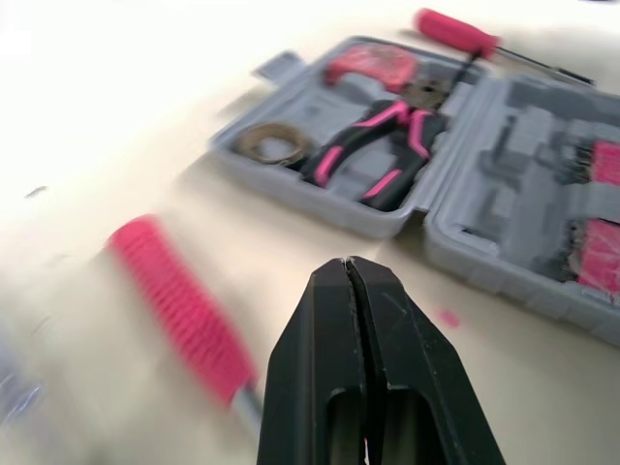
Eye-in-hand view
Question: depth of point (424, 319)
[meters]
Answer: 0.069 m

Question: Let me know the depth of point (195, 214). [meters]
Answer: 0.202 m

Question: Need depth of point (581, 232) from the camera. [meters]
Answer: 0.177 m

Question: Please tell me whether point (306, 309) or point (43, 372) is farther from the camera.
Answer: Point (43, 372)

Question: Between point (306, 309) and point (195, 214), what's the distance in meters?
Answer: 0.146 m

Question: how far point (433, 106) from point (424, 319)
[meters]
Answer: 0.212 m

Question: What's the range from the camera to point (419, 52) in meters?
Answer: 0.300 m

